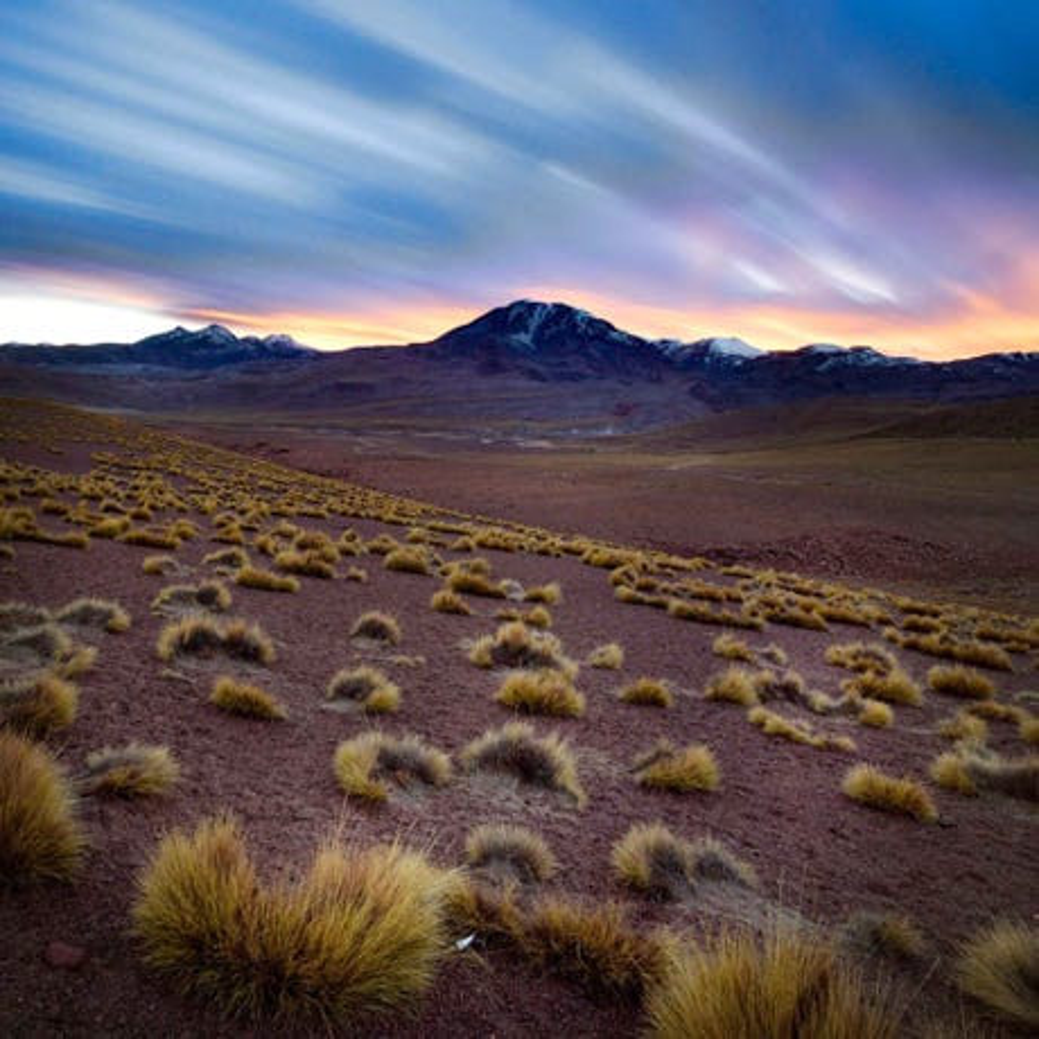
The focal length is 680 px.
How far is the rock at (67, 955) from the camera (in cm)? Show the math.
Endpoints: (44, 955), (85, 955)
Real size ≈ 15.9 cm
Apparent size = 85 − 44 = 41 px
Depth = focal length × real size / apparent size = 680 × 15.9 / 41 = 263.7 cm
